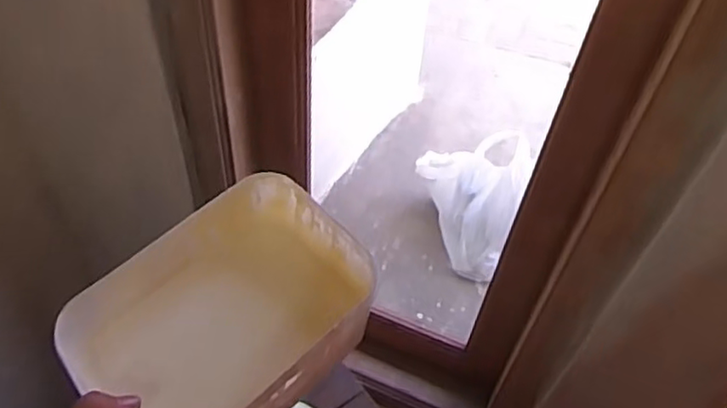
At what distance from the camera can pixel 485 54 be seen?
228.7cm

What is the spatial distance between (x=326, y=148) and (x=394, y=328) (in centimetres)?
62.9

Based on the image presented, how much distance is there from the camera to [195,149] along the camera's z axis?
0.731m

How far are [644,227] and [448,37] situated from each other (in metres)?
1.837

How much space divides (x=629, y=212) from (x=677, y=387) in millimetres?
262

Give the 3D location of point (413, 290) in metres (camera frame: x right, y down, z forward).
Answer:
(0.109, 0.191, 1.466)

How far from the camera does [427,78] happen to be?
2.072 metres

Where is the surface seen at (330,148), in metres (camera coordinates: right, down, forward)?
(-0.081, -0.134, 1.551)

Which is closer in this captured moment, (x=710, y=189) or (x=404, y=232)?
(x=710, y=189)

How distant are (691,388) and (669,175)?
12.08 inches

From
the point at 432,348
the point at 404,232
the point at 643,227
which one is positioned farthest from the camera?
the point at 404,232

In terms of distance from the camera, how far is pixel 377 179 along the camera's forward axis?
172.1 cm

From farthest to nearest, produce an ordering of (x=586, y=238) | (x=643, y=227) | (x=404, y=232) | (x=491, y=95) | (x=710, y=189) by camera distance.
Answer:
(x=491, y=95) > (x=404, y=232) > (x=586, y=238) > (x=643, y=227) > (x=710, y=189)

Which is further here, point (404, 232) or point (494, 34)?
point (494, 34)

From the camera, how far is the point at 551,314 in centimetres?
71.2

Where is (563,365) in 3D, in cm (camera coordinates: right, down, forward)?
(21.6, 17.5, 73.4)

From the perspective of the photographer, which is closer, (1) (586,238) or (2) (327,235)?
(2) (327,235)

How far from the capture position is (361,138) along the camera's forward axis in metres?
1.742

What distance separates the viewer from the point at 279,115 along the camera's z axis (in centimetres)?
74.9

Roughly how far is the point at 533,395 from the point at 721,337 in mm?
247

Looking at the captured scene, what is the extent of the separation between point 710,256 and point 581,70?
18.5cm

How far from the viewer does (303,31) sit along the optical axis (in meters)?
0.676

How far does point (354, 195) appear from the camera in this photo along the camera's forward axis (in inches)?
65.35
